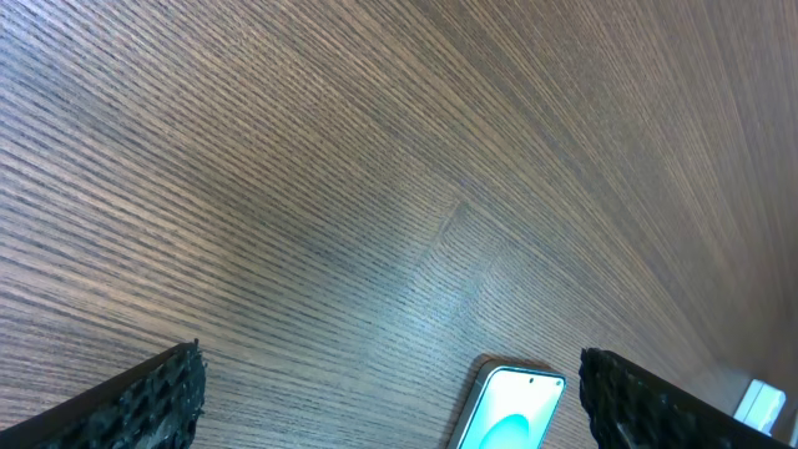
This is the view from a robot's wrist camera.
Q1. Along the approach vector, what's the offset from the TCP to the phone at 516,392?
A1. About 8.5 cm, forward only.

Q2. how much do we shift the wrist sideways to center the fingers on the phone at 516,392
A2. 6.4 cm to the right to line up with the phone at 516,392.

